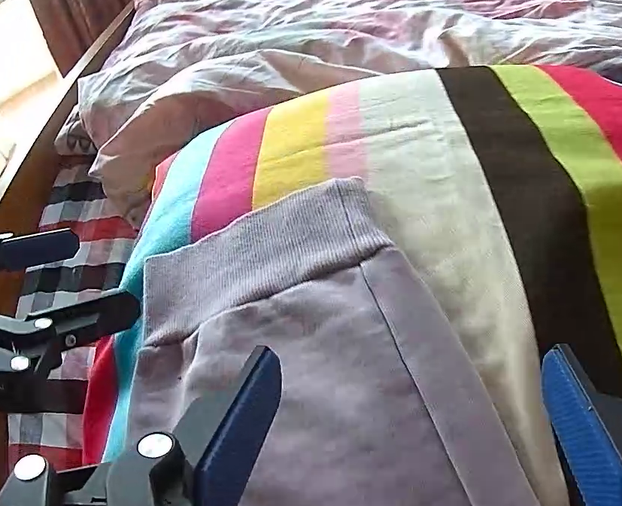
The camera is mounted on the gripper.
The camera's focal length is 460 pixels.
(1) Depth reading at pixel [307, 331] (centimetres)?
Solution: 20.4
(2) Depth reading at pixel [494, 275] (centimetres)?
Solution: 19.5
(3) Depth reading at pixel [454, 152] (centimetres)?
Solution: 25.4
